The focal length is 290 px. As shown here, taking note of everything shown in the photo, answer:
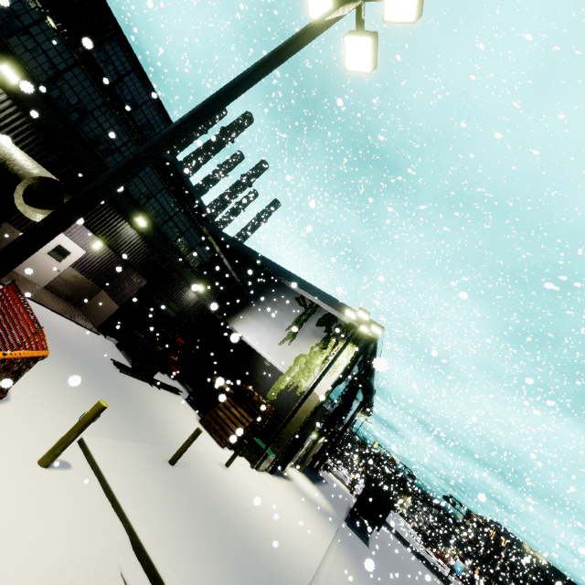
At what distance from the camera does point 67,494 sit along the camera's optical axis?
16.5ft

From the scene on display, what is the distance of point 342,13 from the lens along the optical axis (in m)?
5.27

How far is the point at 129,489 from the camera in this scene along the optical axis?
20.1 feet

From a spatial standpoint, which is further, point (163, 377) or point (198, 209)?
point (198, 209)

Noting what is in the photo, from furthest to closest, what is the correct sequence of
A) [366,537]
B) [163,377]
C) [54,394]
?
[366,537]
[163,377]
[54,394]

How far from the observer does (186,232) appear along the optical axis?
16281 millimetres

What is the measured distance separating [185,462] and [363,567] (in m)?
13.4

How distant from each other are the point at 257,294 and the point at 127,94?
45.8 feet

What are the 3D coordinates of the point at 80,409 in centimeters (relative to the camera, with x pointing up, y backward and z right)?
(-305, -766, -554)

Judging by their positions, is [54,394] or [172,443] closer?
[54,394]

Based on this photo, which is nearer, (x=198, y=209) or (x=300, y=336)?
(x=300, y=336)

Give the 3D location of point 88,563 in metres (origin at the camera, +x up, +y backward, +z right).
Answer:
(-4.01, -4.33, -3.02)

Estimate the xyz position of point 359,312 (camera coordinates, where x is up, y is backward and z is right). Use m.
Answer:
(-1.10, -16.42, 3.77)

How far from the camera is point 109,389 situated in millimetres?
10023

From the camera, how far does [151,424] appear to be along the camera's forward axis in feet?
33.5

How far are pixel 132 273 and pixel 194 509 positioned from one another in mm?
12865

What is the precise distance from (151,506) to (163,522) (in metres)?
0.41

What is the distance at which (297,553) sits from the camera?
9859 mm

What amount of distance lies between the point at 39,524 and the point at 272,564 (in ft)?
20.8

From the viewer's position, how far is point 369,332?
18359mm

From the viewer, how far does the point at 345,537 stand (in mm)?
18484

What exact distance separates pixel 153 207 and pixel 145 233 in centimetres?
130

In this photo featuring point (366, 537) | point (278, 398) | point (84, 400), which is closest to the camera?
point (84, 400)
